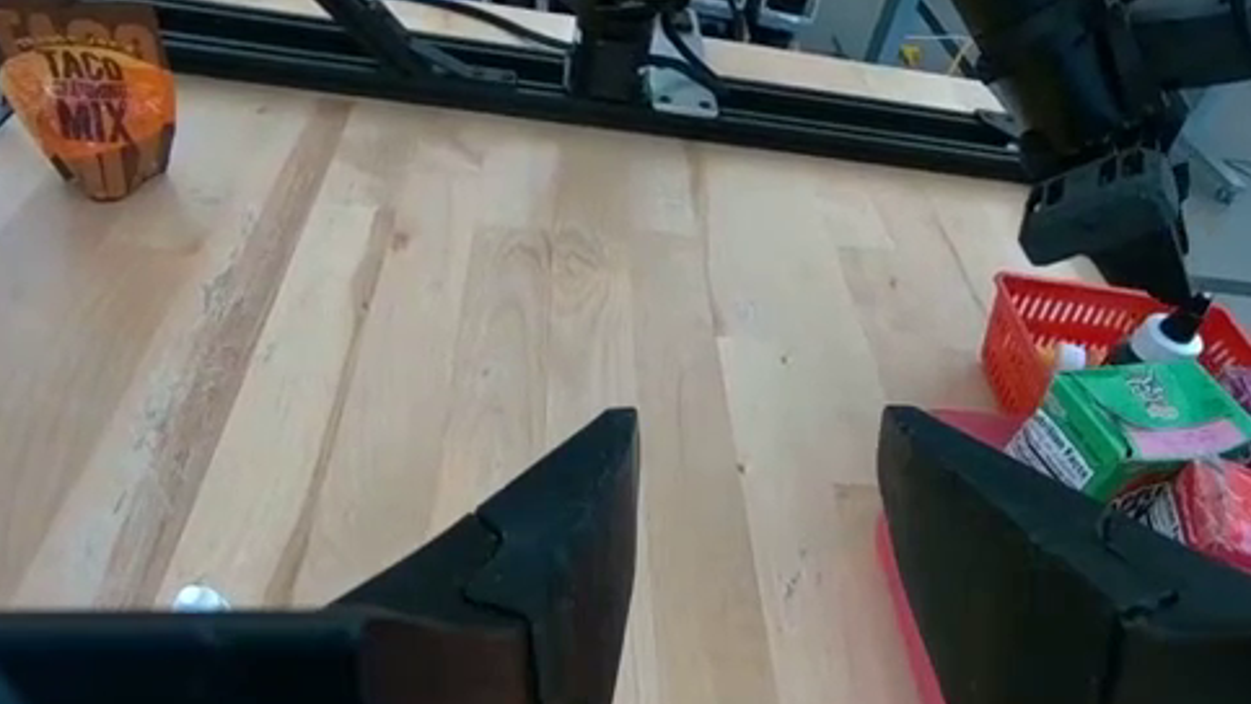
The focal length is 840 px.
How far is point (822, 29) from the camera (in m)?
2.881
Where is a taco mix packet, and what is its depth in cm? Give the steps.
Pixel: (68, 47)
Opposite edges: (10, 104), (157, 26)
Apparent size = sqrt((157 - 10)^2 + (104 - 26)^2) = 166 px
Physical size ≈ 8.6 cm
Distance from the camera = focal length * physical size / apparent size = 840 * 8.6 / 166 = 43.5 cm
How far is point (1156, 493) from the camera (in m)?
0.311
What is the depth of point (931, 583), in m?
0.090
